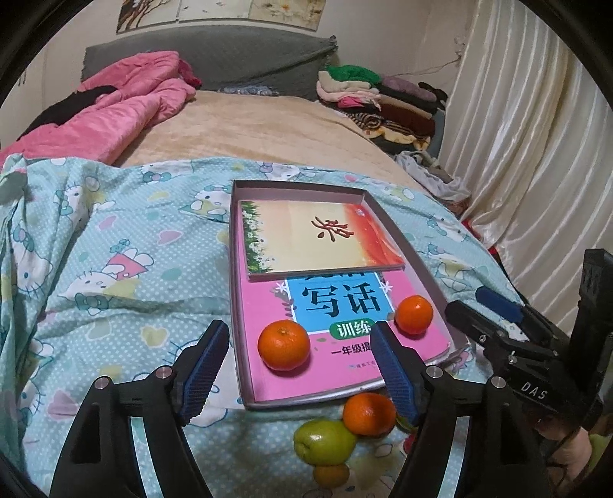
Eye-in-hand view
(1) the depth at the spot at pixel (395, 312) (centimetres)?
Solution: Close to 23.1 centimetres.
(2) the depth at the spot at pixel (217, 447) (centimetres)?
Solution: Close to 11.7 centimetres.
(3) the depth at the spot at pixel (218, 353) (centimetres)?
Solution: Close to 9.8 centimetres.
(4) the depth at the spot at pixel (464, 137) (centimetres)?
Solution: Close to 126.3 centimetres.
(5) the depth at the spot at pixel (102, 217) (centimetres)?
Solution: Close to 24.7 centimetres.
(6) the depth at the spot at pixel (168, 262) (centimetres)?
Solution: Close to 22.2 centimetres.
